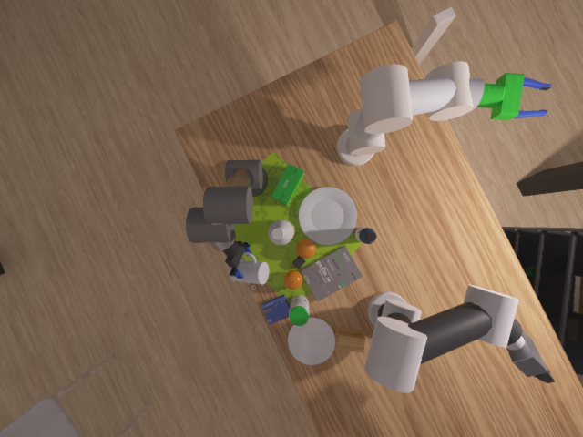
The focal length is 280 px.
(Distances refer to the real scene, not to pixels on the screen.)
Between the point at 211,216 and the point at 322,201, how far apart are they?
1.501 ft

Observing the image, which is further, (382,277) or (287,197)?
(382,277)

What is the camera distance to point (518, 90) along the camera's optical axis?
0.705 meters

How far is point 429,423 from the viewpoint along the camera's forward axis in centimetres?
98.6

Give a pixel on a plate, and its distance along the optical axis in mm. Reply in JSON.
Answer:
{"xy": [311, 341], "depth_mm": 1001}

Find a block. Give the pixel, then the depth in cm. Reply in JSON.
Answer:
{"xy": [350, 340], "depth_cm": 93.0}

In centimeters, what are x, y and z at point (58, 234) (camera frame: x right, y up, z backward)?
(-152.2, -10.4, -181.0)

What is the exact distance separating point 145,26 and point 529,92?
8.157 feet

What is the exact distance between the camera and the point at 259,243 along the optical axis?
1018 mm

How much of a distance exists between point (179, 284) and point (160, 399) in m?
0.741

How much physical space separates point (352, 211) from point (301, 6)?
155.8cm

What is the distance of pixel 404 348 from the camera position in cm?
57.0

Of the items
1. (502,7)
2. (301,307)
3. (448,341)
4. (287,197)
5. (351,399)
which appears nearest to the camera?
(448,341)

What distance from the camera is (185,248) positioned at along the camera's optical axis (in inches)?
70.04

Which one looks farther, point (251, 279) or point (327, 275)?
point (327, 275)

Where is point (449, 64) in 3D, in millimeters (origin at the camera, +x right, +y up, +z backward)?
(400, 390, -700)

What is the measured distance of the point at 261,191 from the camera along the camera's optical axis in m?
0.992

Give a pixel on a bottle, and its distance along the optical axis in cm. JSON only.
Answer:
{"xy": [365, 235], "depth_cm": 87.9}

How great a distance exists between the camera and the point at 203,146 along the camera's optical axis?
40.62 inches

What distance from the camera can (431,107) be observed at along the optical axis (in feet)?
2.227

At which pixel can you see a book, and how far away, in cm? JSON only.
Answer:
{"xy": [332, 273], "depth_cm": 99.4}
